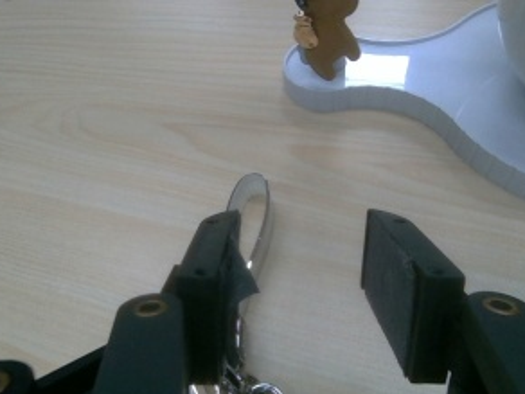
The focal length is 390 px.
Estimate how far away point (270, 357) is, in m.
0.164
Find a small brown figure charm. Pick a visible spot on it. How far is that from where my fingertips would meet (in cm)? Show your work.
Where the fingertips would meet: pixel (298, 238), depth: about 11.2 cm
Small brown figure charm: pixel (324, 36), depth: about 21.0 cm
Ahead = object depth - fingertip depth = 21.0 - 11.2 = 9.8 cm
Right of the fingertips: about 2.2 cm
Down from the fingertips: about -10.3 cm
Distance = sqrt(ahead^2 + right^2 + down^2) = sqrt(9.8^2 + 2.2^2 + (-10.3)^2) = 14.4 cm
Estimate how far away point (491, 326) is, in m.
0.063
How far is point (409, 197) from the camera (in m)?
0.197
